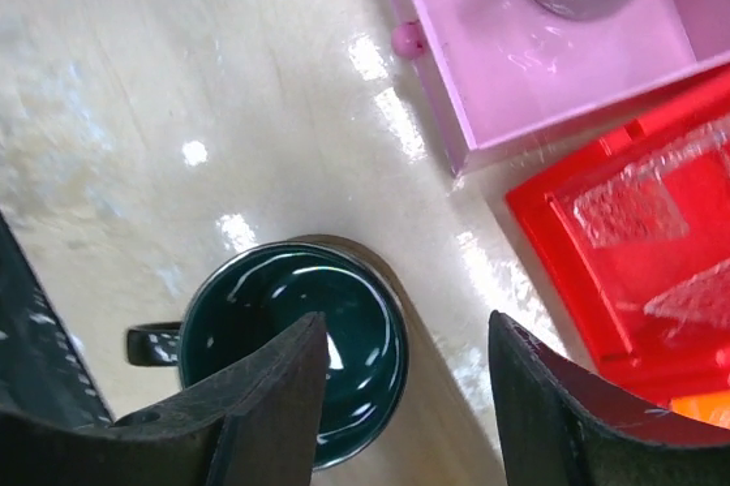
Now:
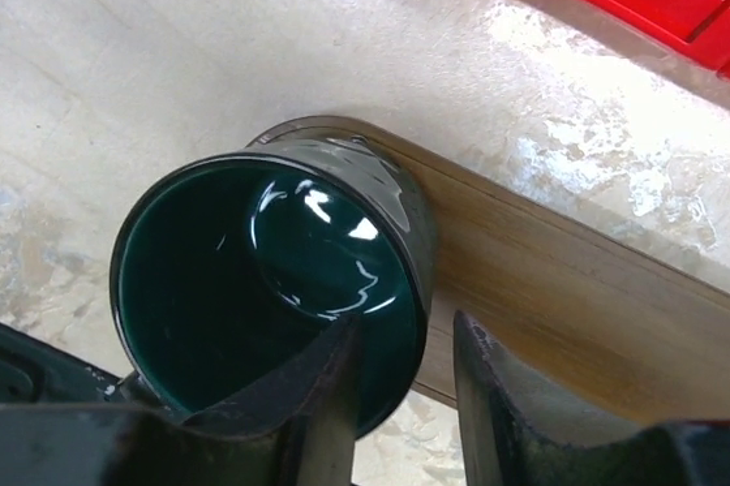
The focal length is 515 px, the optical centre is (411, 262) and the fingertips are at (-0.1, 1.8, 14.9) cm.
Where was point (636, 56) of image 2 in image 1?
[569, 347]
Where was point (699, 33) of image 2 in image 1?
[609, 360]
